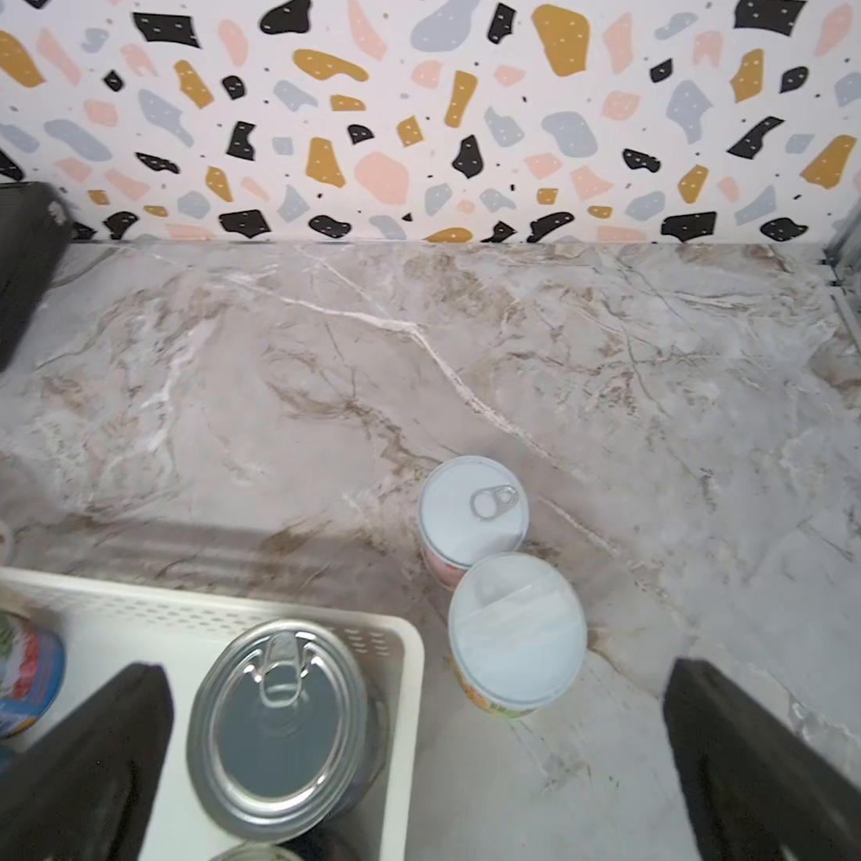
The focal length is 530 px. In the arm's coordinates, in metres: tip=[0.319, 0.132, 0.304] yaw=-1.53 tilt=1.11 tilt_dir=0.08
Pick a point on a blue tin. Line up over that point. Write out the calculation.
Blue tin: at (281, 723)
Going straight down, the gripper lands at: (459, 776)
Error right in the picture ≈ -0.082 m
Error up in the picture ≈ 0.014 m
Picture right, in the arm's axes = (cos(yaw), sin(yaw)) = (cos(-1.53), sin(-1.53)) = (0.041, -0.999)
Picture up, in the arm's axes = (-sin(yaw), cos(yaw)) = (0.999, 0.041)
Move = error right × picture right + error up × picture up = -0.082 × (0.041, -0.999) + 0.014 × (0.999, 0.041) = (0.011, 0.082) m
Goal = tip + move = (0.319, 0.132) + (0.011, 0.082) = (0.330, 0.214) m
Distance to move = √(0.011² + 0.082²) = 0.083 m
Lined up already (within 0.02 m)? 0.083 ≥ 0.02, so no
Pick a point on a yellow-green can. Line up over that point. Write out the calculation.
Yellow-green can: at (517, 638)
Going straight down, the gripper lands at: (459, 776)
Error right in the picture ≈ 0.035 m
Error up in the picture ≈ 0.055 m
Picture right, in the arm's axes = (cos(yaw), sin(yaw)) = (cos(-1.53), sin(-1.53)) = (0.041, -0.999)
Picture up, in the arm's axes = (-sin(yaw), cos(yaw)) = (0.999, 0.041)
Move = error right × picture right + error up × picture up = 0.035 × (0.041, -0.999) + 0.055 × (0.999, 0.041) = (0.056, -0.033) m
Goal = tip + move = (0.319, 0.132) + (0.056, -0.033) = (0.375, 0.099) m
Distance to move = √(0.056² + (-0.033)²) = 0.065 m
Lined up already (within 0.02 m)? 0.065 ≥ 0.02, so no
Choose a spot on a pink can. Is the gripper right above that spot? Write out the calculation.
Pink can: at (475, 514)
Going straight down, the gripper lands at: (459, 776)
Error right in the picture ≈ 0.015 m
Error up in the picture ≈ 0.132 m
Picture right, in the arm's axes = (cos(yaw), sin(yaw)) = (cos(-1.53), sin(-1.53)) = (0.041, -0.999)
Picture up, in the arm's axes = (-sin(yaw), cos(yaw)) = (0.999, 0.041)
Move = error right × picture right + error up × picture up = 0.015 × (0.041, -0.999) + 0.132 × (0.999, 0.041) = (0.132, -0.010) m
Goal = tip + move = (0.319, 0.132) + (0.132, -0.010) = (0.451, 0.122) m
Distance to move = √(0.132² + (-0.010)²) = 0.132 m
Lined up (within 0.02 m)? 0.132 ≥ 0.02, so no
